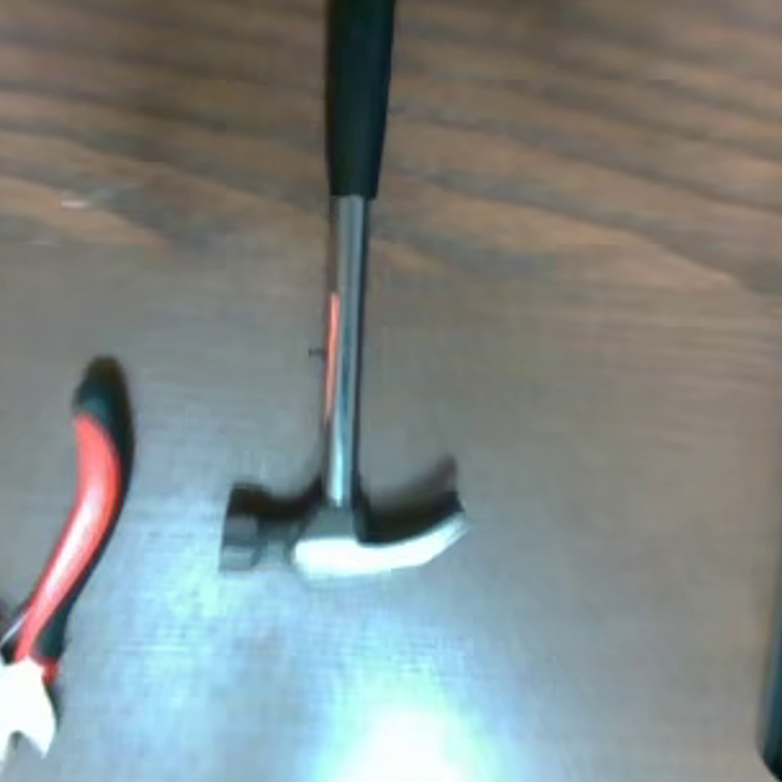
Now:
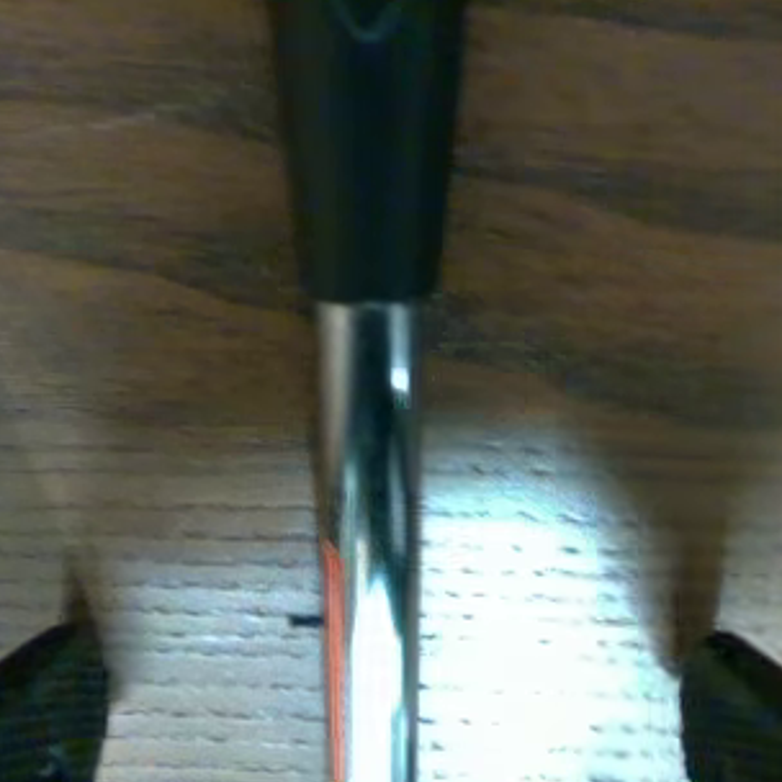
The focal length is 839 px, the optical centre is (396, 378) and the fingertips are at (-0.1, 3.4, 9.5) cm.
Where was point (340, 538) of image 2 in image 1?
[335, 298]
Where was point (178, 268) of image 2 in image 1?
[281, 196]
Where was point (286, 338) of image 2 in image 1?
[317, 225]
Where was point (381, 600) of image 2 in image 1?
[350, 325]
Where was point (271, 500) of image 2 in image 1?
[306, 295]
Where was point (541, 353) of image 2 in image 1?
[412, 237]
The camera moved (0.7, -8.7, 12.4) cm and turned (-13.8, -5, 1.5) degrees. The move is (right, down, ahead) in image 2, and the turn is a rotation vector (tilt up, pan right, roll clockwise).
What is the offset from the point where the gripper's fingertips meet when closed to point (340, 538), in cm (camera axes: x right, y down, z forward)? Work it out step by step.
In image 1: (335, 298)
Lens distortion: small
With the camera's turn undone = (335, 298) rotated by (13.8, 5, -1.5) degrees = (402, 86)
Disparity in y = 86 - 538 = -452 px
Pixels from centre = 86 - 378 = -292 px
Depth = (focal length * move down - pixels from centre * move ahead) / disparity = (839 * (-8.7) - (-292) * 12.4) / (-452) = (-7299.3 - (-3620.8)) / (-452) = -3678.5 / (-452) = 8.1 cm
Right of the camera = (x - centre x) * depth / focal length = (340 - 396) * 8.1 / 839 = -0.5 cm
Down from the camera = (y - centre y) * depth / focal length = (538 - 378) * 8.1 / 839 = 1.5 cm
From the fingertips = (right, down, depth) - fingertips = (-0.5, 1.5, 8.1) - (-0.1, 3.4, 9.5) = (-0.4, -1.9, -1.4) cm
Between the fingers? no
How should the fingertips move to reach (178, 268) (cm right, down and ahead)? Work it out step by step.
In image 1: (281, 196)
Lens distortion: small
With the camera's turn undone = (281, 196) rotated by (13.8, 5, -1.5) degrees = (341, -27)
Disparity in y = -27 - 268 = -295 px
Pixels from centre = -27 - 378 = -405 px
Depth = (focal length * move down - pixels from centre * move ahead) / disparity = (839 * (-8.7) - (-405) * 12.4) / (-295) = (-7299.3 - (-5022)) / (-295) = -2277.3 / (-295) = 7.7 cm
Right of the camera = (x - centre x) * depth / focal length = (178 - 396) * 7.7 / 839 = -2.0 cm
Down from the camera = (y - centre y) * depth / focal length = (268 - 378) * 7.7 / 839 = -1.0 cm
From the fingertips = (right, down, depth) - fingertips = (-2.0, -1.0, 7.7) - (-0.1, 3.4, 9.5) = (-1.9, -4.4, -1.8) cm
Between the fingers? no
